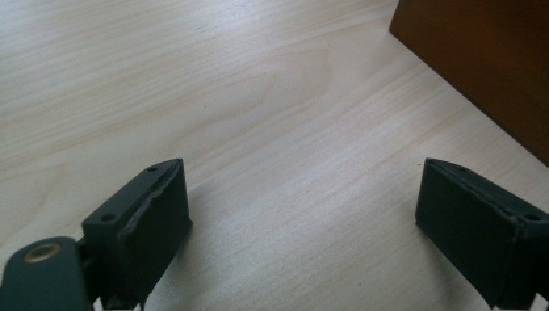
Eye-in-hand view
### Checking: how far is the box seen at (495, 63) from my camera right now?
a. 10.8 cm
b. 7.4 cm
a.

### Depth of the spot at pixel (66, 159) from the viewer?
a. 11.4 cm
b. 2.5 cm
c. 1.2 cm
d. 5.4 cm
a.

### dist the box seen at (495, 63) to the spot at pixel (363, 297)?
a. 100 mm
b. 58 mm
a.

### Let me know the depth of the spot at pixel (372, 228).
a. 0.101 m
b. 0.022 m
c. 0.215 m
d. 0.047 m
a.

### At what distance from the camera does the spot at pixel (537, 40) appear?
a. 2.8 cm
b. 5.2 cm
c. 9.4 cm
c.

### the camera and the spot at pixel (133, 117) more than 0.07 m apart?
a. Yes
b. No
a.

